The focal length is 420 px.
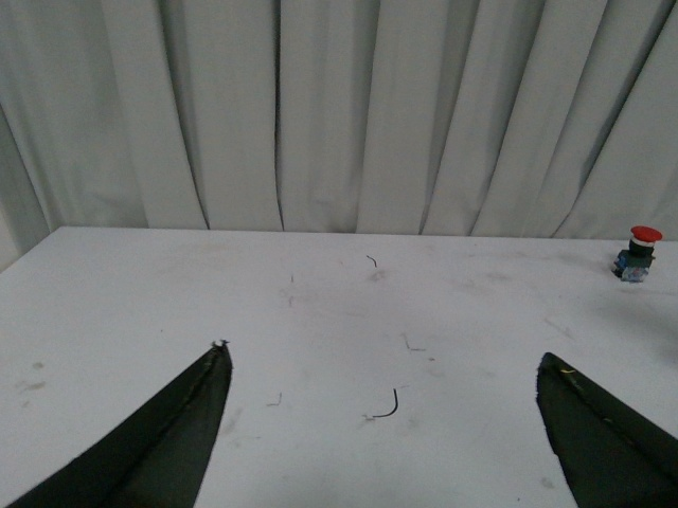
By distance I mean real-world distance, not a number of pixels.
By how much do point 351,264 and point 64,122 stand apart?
1.477ft

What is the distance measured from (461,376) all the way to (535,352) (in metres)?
0.103

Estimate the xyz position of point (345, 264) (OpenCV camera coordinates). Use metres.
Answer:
(0.009, 0.006, 0.622)

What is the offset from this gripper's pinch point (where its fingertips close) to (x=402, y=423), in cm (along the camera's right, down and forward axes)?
(4.9, 13.0, 28.6)

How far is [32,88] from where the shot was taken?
0.557 m

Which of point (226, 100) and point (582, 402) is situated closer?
point (582, 402)

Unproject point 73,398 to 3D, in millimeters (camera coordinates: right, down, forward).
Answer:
(-254, 132, 399)

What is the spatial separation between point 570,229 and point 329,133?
1.417 feet

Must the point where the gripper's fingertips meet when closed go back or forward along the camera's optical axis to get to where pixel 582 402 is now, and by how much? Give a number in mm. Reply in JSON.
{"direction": "back", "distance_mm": 20}

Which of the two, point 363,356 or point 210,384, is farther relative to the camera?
point 363,356

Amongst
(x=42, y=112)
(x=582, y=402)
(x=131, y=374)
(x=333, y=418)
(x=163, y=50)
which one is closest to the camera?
(x=582, y=402)

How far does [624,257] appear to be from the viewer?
60.5 cm

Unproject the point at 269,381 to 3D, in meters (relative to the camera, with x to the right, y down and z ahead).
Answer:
(-0.070, 0.123, 0.425)

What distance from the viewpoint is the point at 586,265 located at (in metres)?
0.646

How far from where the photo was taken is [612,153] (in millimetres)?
613

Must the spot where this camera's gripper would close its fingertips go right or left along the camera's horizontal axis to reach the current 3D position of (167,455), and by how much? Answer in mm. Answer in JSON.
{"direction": "left", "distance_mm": 38}

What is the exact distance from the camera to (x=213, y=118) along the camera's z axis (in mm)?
577

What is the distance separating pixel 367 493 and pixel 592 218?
588 mm

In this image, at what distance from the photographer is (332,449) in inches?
14.25

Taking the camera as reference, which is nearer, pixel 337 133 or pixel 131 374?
pixel 131 374

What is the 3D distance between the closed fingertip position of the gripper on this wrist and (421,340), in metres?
0.402

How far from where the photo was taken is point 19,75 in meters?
0.550

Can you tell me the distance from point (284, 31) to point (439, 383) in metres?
0.449

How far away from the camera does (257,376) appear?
430 mm

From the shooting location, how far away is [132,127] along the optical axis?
22.55 inches

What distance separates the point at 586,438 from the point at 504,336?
44.7 cm

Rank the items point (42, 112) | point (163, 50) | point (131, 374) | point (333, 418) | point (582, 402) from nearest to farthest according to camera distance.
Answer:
point (582, 402), point (333, 418), point (131, 374), point (163, 50), point (42, 112)
